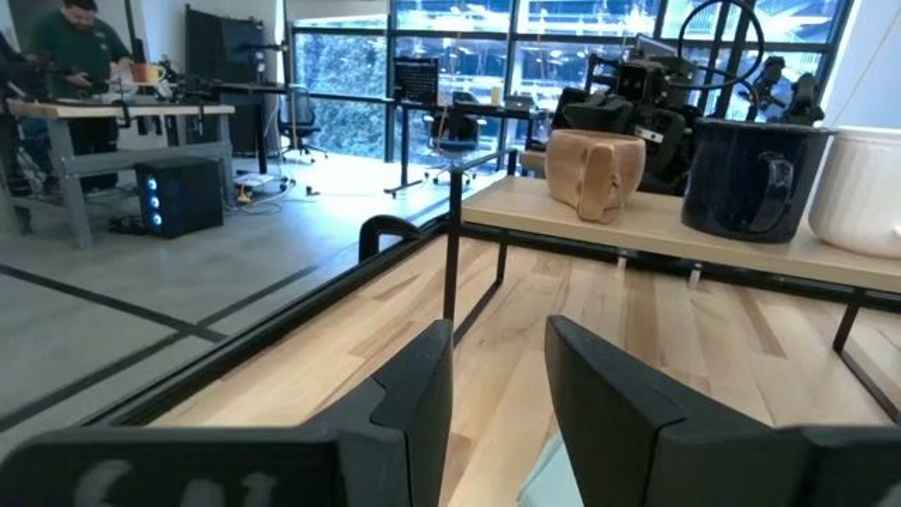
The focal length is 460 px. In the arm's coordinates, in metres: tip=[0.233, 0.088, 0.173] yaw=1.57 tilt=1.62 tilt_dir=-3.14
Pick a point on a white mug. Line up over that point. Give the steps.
White mug: pixel (862, 190)
Spot straight below the gripper: below the picture
Error right in the picture ≈ 0.265 m
Error up in the picture ≈ 0.210 m
Picture right, in the arm's axes = (cos(yaw), sin(yaw)) = (cos(1.57), sin(1.57)) = (0.001, 1.000)
Picture up, in the arm's axes = (-sin(yaw), cos(yaw)) = (-1.000, 0.001)
Move = error right × picture right + error up × picture up = 0.265 × (0.001, 1.000) + 0.210 × (-1.000, 0.001) = (-0.210, 0.265) m
New position = tip + move = (0.233, 0.088) + (-0.210, 0.265) = (0.023, 0.353) m
Distance to move = √((-0.210)² + 0.265²) = 0.338 m
Lined up before the move (within 0.02 m)? 0.338 ≥ 0.02, so no
